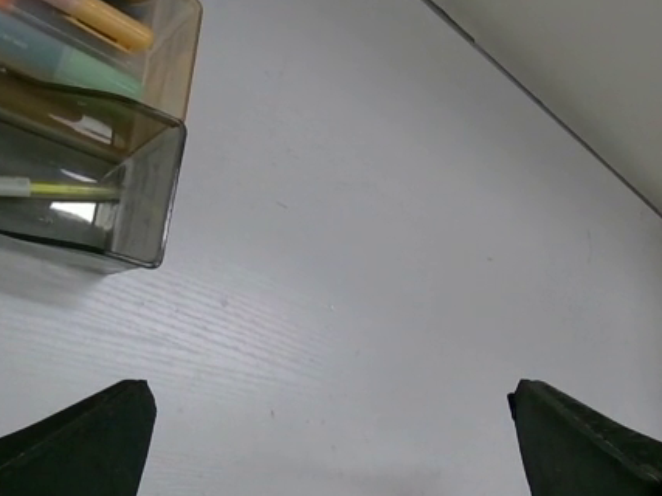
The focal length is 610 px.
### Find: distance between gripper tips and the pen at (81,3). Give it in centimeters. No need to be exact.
Approximately 29 centimetres.

